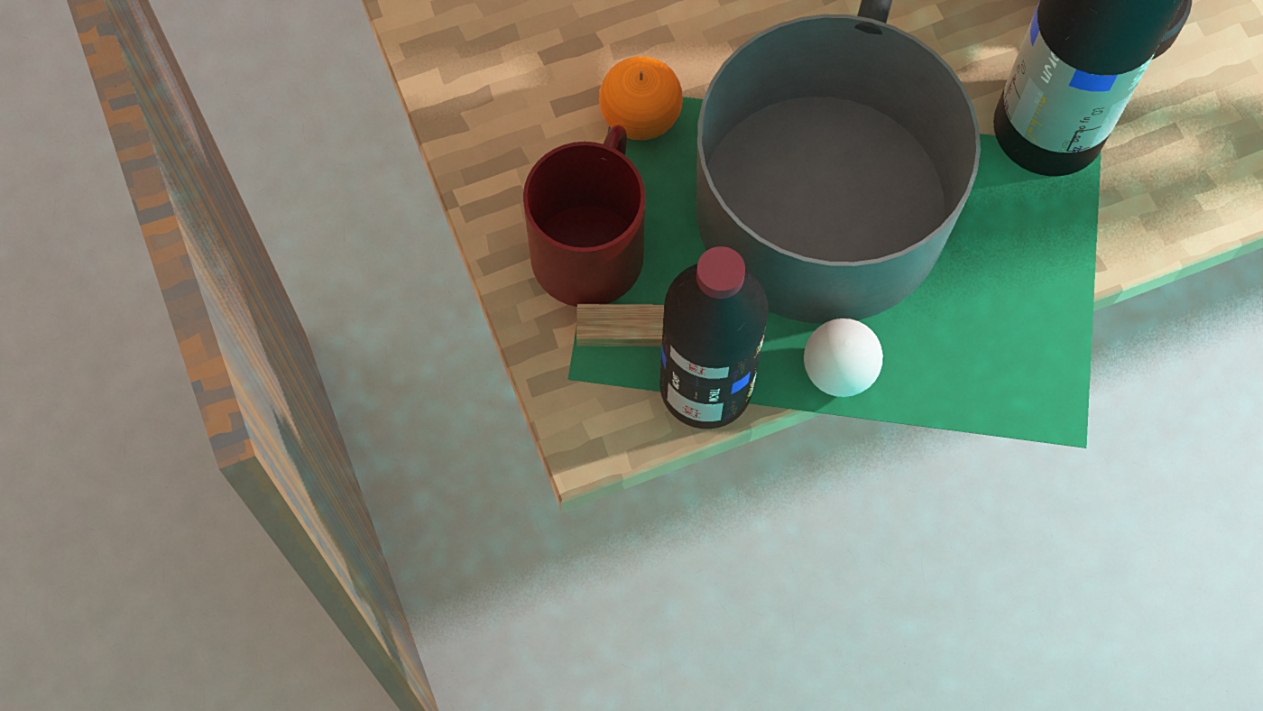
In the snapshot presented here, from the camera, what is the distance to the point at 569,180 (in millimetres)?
1285

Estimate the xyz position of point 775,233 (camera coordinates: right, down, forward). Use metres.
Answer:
(0.110, -0.093, 1.322)

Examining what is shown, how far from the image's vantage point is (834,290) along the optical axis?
4.058 ft

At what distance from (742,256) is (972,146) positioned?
7.12 inches

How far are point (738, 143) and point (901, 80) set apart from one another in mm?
134

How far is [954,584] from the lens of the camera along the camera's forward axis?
2038mm

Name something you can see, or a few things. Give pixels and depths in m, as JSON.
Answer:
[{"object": "ball", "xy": [843, 357], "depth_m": 1.232}, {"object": "pot", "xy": [834, 162], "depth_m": 1.344}]

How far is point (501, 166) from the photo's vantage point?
4.420ft

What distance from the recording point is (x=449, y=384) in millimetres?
2124

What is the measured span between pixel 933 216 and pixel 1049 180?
9.8 cm

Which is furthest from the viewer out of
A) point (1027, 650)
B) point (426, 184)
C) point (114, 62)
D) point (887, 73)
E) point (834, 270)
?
point (426, 184)

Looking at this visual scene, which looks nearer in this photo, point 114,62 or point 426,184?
point 114,62

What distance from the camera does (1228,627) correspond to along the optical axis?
79.58 inches

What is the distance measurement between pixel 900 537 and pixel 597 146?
96.2 cm

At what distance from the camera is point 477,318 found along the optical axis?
2.16 meters

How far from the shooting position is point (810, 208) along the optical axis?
1.33 metres

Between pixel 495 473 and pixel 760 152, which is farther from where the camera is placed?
pixel 495 473

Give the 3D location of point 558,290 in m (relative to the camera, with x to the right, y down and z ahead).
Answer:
(-0.054, -0.048, 1.287)
